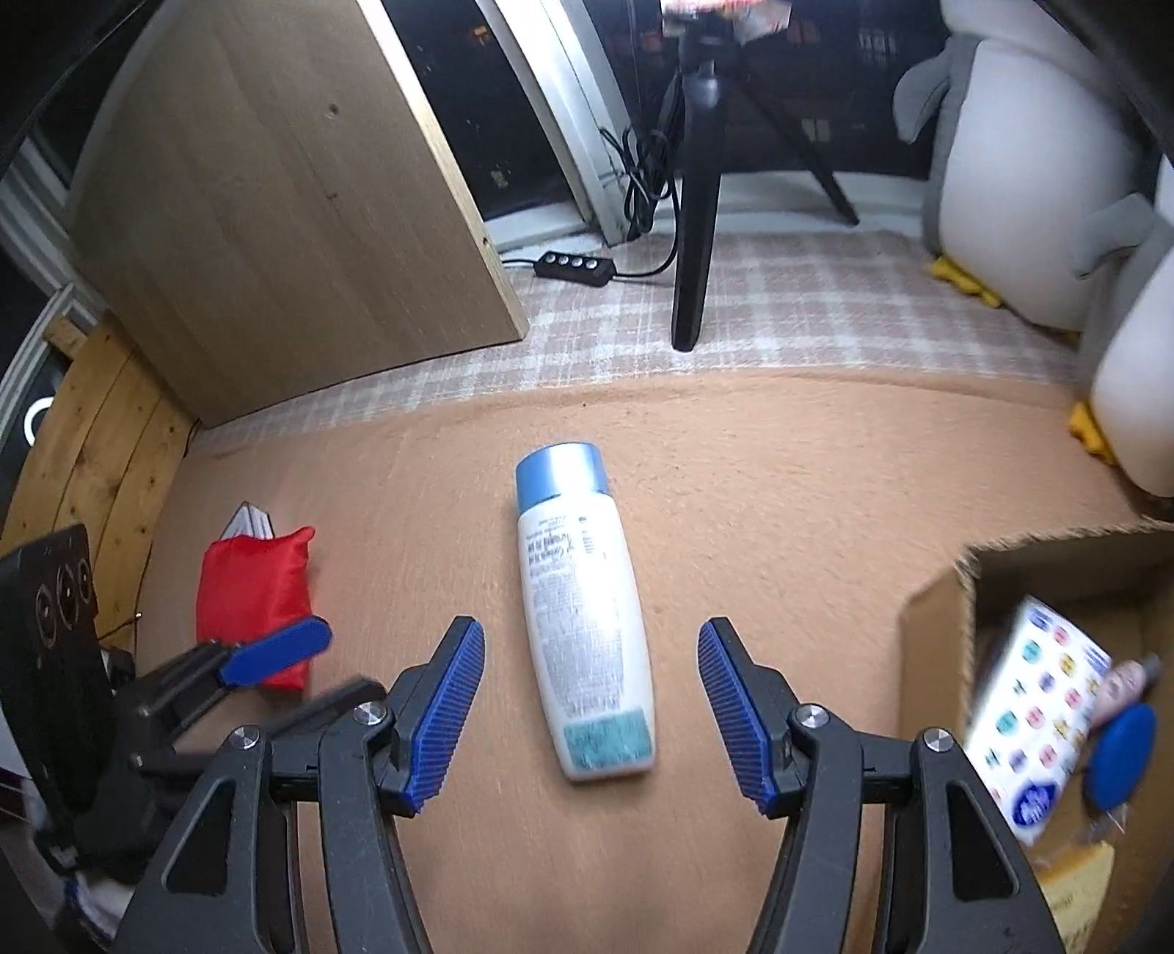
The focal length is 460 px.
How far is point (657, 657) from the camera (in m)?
0.176
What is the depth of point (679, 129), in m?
0.187
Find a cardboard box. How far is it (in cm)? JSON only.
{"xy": [947, 643], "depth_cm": 9.4}
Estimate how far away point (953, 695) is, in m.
0.083
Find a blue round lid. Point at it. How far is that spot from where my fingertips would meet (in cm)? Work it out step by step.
Where the fingertips would meet: pixel (592, 632), depth ≈ 12.9 cm
Blue round lid: pixel (560, 468), depth ≈ 19.8 cm
Forward = object depth - fingertip depth = 19.8 - 12.9 = 6.9 cm
Right of the fingertips ≈ -1.4 cm
Down from the fingertips ≈ -5.4 cm
Straight-line distance = √(forward² + right² + down²) = √(6.9² + (-1.4)² + (-5.4)²) = 8.9 cm
